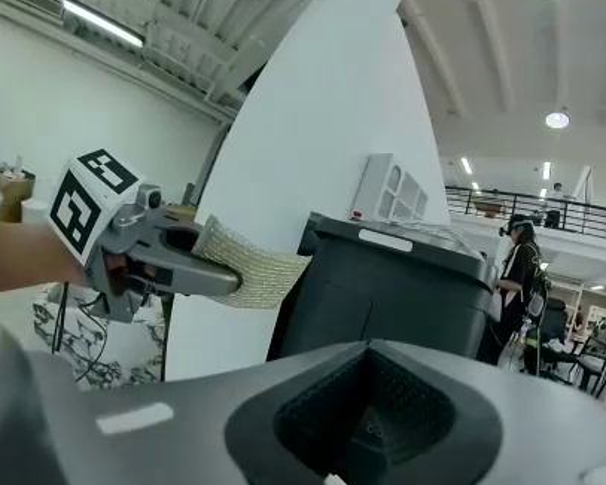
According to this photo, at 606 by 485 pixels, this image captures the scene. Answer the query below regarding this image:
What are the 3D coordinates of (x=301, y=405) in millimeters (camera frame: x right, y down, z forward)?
(-3, 56, 70)

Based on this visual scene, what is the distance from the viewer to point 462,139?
4298 millimetres

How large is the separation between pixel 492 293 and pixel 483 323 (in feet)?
0.245

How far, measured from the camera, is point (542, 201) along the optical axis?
305.6 centimetres

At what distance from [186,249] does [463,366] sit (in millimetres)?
258

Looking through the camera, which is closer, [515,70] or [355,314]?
[355,314]

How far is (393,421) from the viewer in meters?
0.080

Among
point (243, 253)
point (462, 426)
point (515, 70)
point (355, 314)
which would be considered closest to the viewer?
point (462, 426)

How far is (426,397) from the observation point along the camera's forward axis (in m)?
0.062

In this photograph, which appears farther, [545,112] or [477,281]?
[545,112]

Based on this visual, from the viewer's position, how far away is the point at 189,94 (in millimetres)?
2681

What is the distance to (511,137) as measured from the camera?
330.6 cm

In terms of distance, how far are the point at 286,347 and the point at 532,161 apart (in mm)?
5947

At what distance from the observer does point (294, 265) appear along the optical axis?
25.0cm

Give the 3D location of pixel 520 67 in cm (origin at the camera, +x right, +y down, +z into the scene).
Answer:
(373.2, -332.2, 216.3)

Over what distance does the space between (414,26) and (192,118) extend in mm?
3911

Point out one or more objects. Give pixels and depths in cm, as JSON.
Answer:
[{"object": "scrubber", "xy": [250, 267], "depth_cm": 23.1}]

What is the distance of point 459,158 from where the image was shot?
14.995ft
